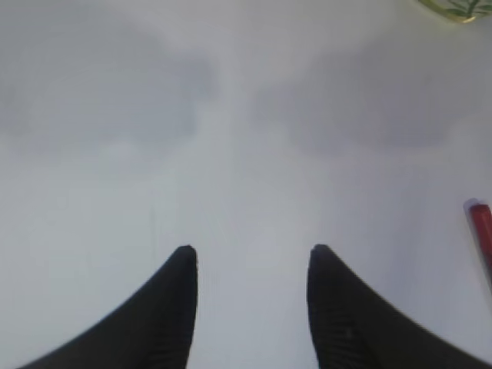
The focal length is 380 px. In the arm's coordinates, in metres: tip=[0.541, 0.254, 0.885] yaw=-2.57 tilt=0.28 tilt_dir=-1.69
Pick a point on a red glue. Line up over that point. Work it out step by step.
Red glue: at (481, 230)
Where the gripper would land: (217, 196)
Offset right in the image ≈ 0.178 m
Offset up in the image ≈ -0.028 m
Image right, in the arm's axes = (cos(yaw), sin(yaw)) = (cos(-2.57), sin(-2.57)) = (-0.841, -0.541)
Image up, in the arm's axes = (-sin(yaw), cos(yaw)) = (0.541, -0.841)
Move = offset right × image right + offset up × image up = 0.178 × (-0.841, -0.541) + (-0.028) × (0.541, -0.841) = (-0.165, -0.073) m
Target = tip + move = (0.541, 0.254) + (-0.165, -0.073) = (0.376, 0.181) m
Distance to move = √((-0.165)² + (-0.073)²) = 0.180 m
Lined up before moving (within 0.02 m)? 0.180 ≥ 0.02, so no
